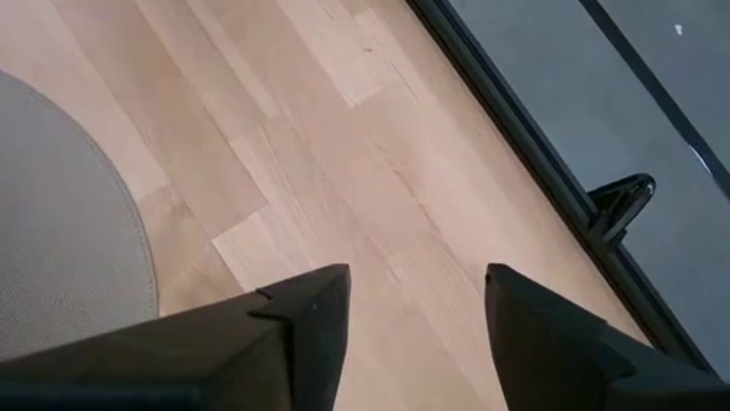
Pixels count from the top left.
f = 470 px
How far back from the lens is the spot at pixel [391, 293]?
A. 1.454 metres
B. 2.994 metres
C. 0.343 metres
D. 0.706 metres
C
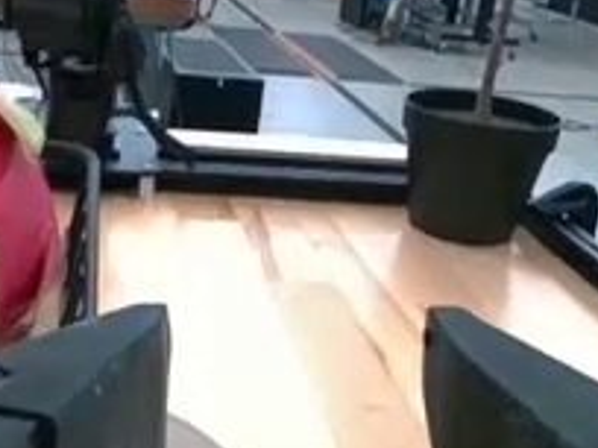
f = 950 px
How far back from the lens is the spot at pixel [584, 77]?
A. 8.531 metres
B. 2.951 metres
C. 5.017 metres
C
